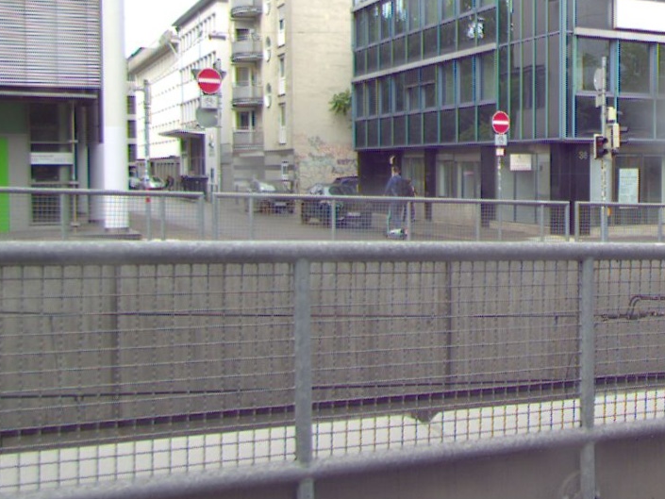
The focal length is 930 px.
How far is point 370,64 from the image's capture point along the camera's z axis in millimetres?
40318

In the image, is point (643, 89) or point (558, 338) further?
point (643, 89)

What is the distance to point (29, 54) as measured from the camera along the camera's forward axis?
21668 millimetres

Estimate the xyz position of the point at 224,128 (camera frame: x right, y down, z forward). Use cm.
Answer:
(-800, -900, 7439)

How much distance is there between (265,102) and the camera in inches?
2310

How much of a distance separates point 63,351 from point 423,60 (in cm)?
2719

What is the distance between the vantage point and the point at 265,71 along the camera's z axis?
5854 cm

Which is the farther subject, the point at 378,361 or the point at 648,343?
the point at 648,343

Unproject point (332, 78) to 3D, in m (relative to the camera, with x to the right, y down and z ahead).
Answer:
(0.11, -9.55, 54.66)

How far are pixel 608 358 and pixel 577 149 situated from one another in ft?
49.8

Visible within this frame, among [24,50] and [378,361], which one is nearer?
[378,361]

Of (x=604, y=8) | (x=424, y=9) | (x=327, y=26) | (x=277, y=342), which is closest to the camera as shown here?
(x=277, y=342)

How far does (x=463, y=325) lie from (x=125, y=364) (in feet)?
13.4

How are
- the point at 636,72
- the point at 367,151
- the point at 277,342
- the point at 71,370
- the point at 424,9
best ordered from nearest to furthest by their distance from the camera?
the point at 71,370, the point at 277,342, the point at 636,72, the point at 424,9, the point at 367,151

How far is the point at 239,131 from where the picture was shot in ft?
198

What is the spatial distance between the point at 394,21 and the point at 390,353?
33.8 m

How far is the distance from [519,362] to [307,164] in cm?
4292

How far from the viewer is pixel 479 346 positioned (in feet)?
39.4

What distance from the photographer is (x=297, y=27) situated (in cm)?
5382

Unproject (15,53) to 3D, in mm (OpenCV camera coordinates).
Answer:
(-6675, -4099, 21574)

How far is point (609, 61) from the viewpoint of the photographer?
87.9ft

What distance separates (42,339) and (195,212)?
6.46 feet

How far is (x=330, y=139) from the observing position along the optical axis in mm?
54921
